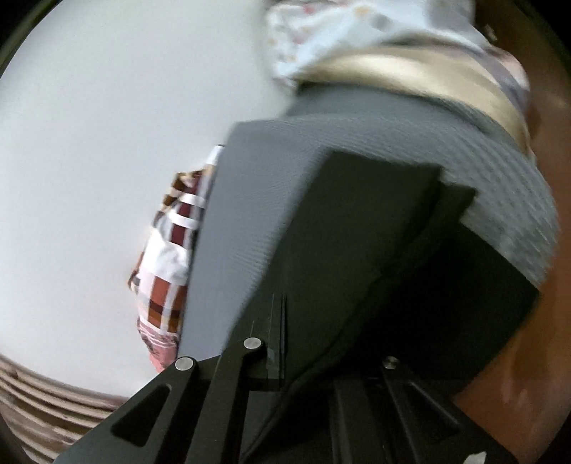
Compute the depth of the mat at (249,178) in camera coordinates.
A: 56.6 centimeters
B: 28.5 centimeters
B
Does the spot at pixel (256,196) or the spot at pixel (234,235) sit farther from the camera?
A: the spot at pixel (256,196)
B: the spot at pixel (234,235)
B
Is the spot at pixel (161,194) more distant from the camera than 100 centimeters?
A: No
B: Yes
A
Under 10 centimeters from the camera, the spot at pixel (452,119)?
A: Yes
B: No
B
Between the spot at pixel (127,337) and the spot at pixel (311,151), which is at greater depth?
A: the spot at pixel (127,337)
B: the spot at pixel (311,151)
A
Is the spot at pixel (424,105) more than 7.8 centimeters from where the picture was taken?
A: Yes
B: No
A
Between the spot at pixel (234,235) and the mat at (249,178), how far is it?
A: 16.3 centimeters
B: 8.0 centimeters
B
